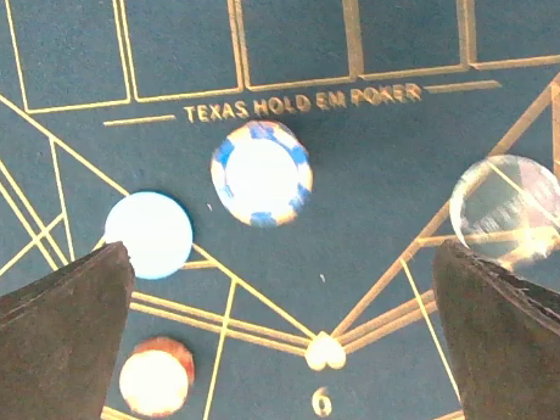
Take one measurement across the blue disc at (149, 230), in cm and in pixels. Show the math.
Actual size: about 5.2 cm
Edges: (121, 200), (183, 267)
Size in pixels = sqrt((183 - 121)^2 + (267 - 200)^2) = 91 px
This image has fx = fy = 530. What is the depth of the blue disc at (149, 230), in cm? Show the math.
Distance from the camera = focal length * actual size / size in pixels = 530 * 5.2 / 91 = 30.3 cm
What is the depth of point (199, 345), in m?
0.322
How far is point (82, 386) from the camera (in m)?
0.113
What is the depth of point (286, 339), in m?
0.322
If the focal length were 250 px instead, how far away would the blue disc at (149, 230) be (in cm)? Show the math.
Distance from the camera = focal length * actual size / size in pixels = 250 * 5.2 / 91 = 14.3 cm
